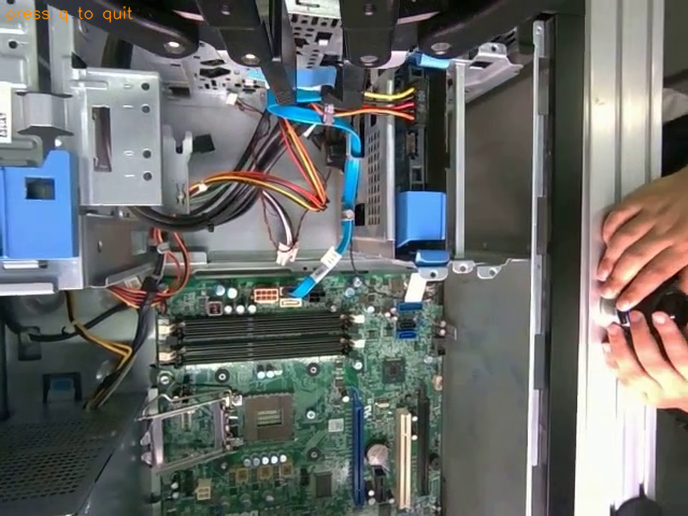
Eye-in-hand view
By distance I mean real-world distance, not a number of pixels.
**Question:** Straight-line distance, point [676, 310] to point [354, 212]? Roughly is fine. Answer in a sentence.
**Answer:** Point [676, 310] and point [354, 212] are 0.35 m apart.

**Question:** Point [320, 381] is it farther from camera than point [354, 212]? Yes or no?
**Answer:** Yes.

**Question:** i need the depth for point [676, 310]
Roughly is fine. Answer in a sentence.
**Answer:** The estimated depth of point [676, 310] from the camera is 0.42 m.

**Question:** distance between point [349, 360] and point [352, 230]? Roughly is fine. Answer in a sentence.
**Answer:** Measured point to point, point [349, 360] and point [352, 230] are 0.13 m apart.

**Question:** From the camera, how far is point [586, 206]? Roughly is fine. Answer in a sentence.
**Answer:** From the viewpoint of this photo, point [586, 206] is 0.45 m away.

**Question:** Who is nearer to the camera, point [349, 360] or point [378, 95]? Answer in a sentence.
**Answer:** Looking at point [349, 360] and point [378, 95], the camera sits closer to point [378, 95].

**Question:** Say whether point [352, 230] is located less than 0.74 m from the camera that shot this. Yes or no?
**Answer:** Yes.

